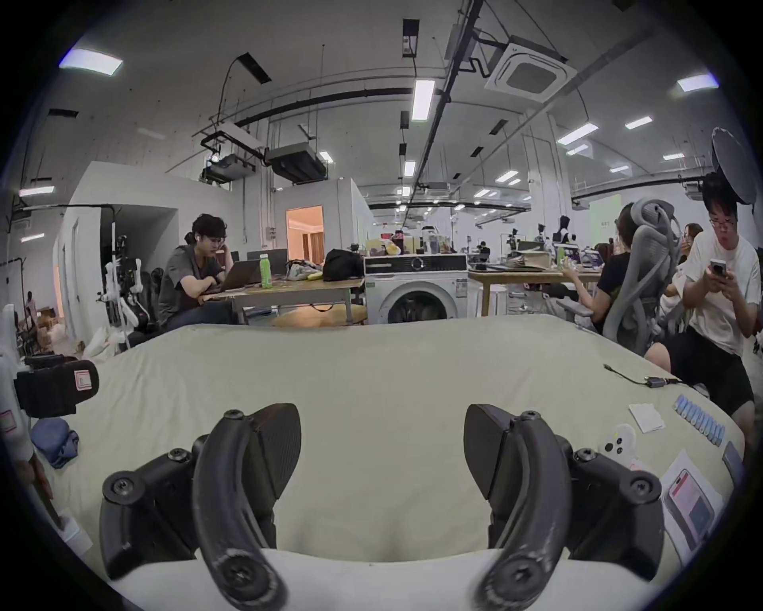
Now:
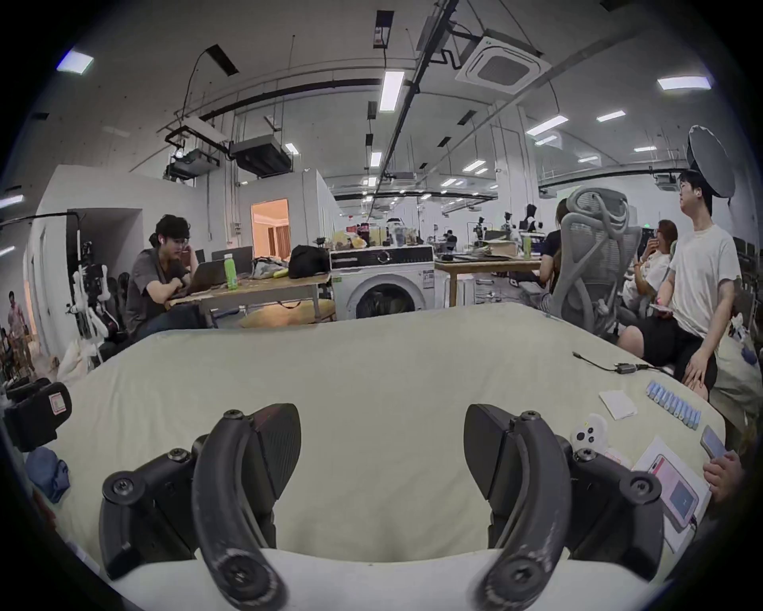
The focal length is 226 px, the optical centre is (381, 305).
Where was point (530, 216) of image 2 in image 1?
[564, 228]
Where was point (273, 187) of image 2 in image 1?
[308, 193]
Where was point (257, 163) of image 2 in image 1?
[292, 170]
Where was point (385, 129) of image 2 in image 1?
[418, 139]
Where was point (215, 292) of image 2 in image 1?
[249, 290]
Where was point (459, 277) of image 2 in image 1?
[492, 288]
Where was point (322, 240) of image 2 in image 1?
[356, 247]
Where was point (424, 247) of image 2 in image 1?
[457, 255]
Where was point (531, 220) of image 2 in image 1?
[564, 232]
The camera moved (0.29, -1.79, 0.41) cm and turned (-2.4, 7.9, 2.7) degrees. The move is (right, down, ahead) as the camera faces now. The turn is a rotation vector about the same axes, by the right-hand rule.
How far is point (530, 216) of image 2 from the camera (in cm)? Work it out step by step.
Match in image 1: (564, 228)
Lens distortion: too large to triangulate
Estimated depth ≈ 326.7 cm
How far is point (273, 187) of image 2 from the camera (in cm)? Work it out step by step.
Match in image 1: (308, 193)
Lens distortion: too large to triangulate
Estimated depth ≈ 508.3 cm
